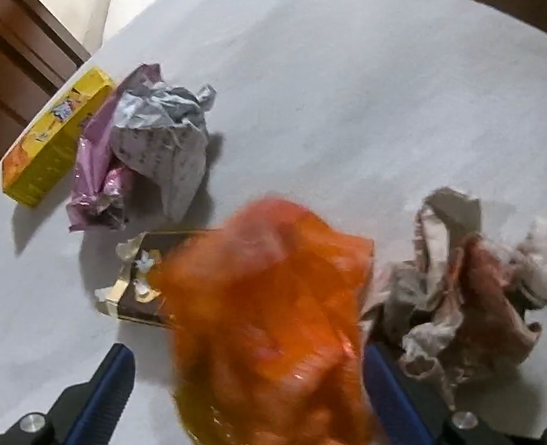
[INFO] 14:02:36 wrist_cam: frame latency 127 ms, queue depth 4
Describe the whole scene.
Several crumpled wrappers and pieces of packaging lie on a pale grey surface, including an orange one in the middle, a silver and purple pair, and a crumpled brownish, paper-like piece on the right. A small yellow box sits at the upper left, and a dark packet with a gold edge is partly hidden by the orange wrapper. The dark fingers of a gripper reach in from the bottom.

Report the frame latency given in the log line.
The frame latency is 127 ms.

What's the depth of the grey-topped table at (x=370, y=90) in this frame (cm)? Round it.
21 cm

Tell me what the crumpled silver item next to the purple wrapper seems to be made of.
It seems to be made of shiny foil or a foil-like plastic wrapper.

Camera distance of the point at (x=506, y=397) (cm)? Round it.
12 cm

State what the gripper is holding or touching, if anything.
The gripper's two dark fingers are on either side of a crumpled orange wrapper, but it's not clear whether they are touching it.

